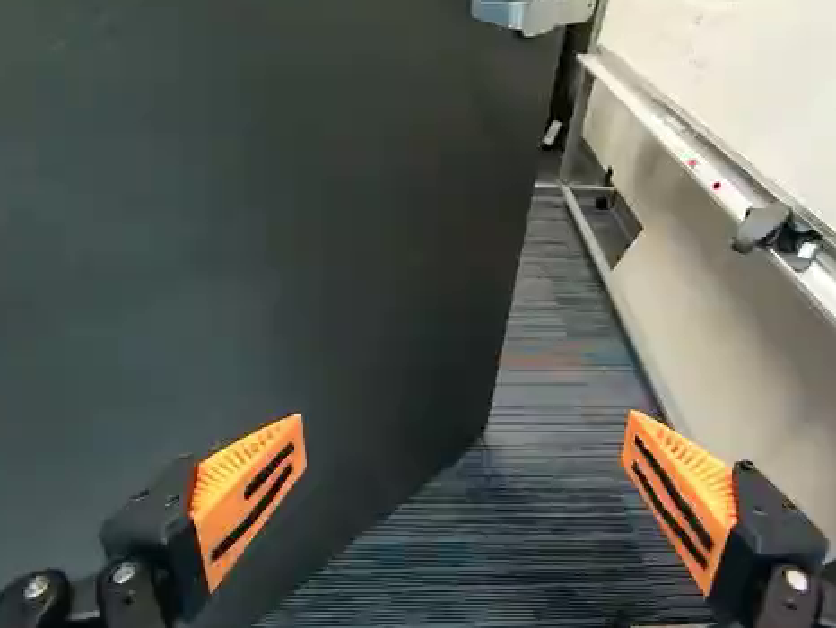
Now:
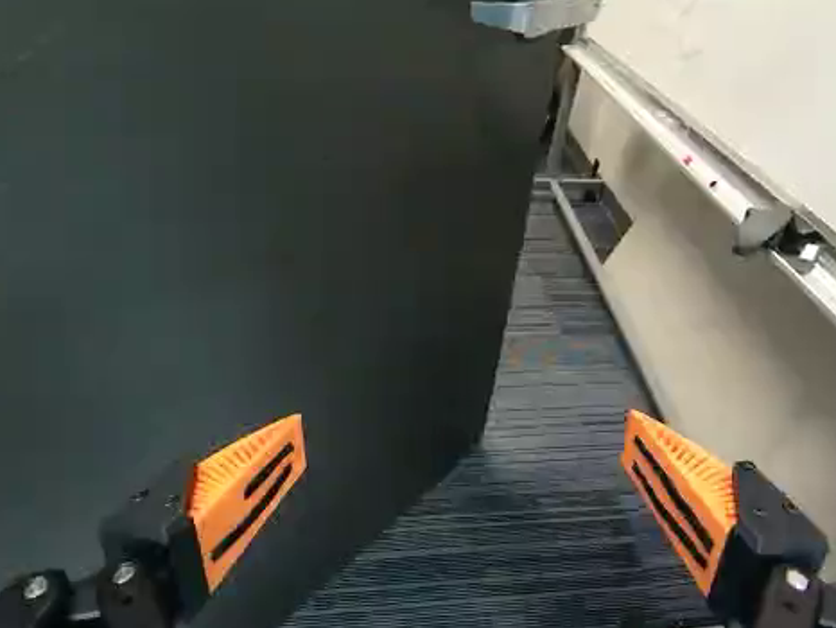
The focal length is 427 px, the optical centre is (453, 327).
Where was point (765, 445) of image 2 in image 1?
[763, 443]
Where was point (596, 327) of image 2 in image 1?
[603, 329]
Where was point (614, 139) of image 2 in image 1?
[627, 146]
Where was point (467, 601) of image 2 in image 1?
[463, 588]
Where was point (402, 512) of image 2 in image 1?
[403, 501]
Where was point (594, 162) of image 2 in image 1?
[608, 170]
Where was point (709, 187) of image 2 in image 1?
[713, 188]
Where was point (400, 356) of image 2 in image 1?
[404, 339]
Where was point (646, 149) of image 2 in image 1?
[656, 155]
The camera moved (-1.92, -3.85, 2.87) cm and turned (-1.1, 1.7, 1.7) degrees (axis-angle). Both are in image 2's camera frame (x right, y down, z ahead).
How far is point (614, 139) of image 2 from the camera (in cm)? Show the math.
In image 1: (627, 146)
Lens distortion: small
Corrected for the turn = (627, 146) rotated by (1.1, -1.7, -1.7) degrees = (608, 133)
Shift in x = 608 - 614 = -6 px, too small to triangulate
Depth: about 202.9 cm
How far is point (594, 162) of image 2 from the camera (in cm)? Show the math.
In image 1: (608, 170)
Lens distortion: small
Corrected for the turn = (608, 170) rotated by (1.1, -1.7, -1.7) degrees = (590, 158)
Shift in x = 590 - 594 = -4 px, too small to triangulate
Depth: about 225.0 cm
